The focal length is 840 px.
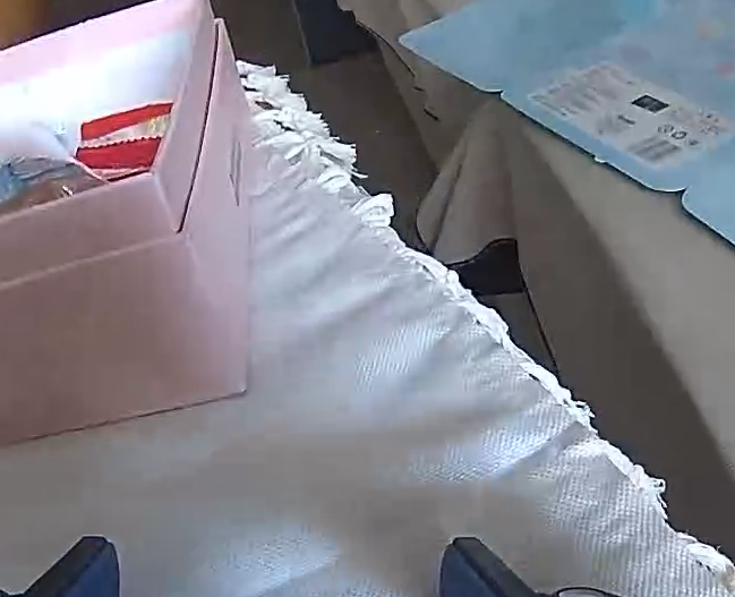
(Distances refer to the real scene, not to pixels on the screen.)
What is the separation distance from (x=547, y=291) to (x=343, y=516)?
399 millimetres

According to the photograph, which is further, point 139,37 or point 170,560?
point 139,37

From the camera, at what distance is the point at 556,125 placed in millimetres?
516

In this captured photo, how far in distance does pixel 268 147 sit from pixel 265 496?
0.590 feet

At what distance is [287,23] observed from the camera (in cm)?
229.4

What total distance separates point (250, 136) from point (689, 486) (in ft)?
0.710

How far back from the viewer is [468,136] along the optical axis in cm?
67.0

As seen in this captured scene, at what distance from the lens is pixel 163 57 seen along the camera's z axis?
357mm

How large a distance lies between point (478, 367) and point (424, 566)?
0.191 feet

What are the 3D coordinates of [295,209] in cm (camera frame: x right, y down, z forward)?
(-2.5, -3.1, 29.0)

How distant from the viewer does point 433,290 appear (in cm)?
23.3

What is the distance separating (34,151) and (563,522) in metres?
0.307

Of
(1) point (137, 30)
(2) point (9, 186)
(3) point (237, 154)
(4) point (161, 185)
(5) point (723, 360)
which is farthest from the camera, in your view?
(1) point (137, 30)

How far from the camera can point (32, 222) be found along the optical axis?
0.187 metres

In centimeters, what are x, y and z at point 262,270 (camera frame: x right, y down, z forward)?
(-3.3, -0.9, 26.3)

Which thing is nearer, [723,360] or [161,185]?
[161,185]

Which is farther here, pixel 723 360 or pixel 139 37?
pixel 139 37

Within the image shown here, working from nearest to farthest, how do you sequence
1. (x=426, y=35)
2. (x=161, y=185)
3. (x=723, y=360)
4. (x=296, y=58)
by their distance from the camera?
(x=161, y=185)
(x=723, y=360)
(x=426, y=35)
(x=296, y=58)

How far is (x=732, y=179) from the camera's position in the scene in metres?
0.406

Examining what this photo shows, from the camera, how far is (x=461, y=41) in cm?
69.5

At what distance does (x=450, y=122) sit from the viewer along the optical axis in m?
0.732

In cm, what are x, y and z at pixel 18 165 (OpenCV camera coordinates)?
(-10.4, -4.1, 23.7)

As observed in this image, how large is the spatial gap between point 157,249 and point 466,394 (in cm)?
8.0
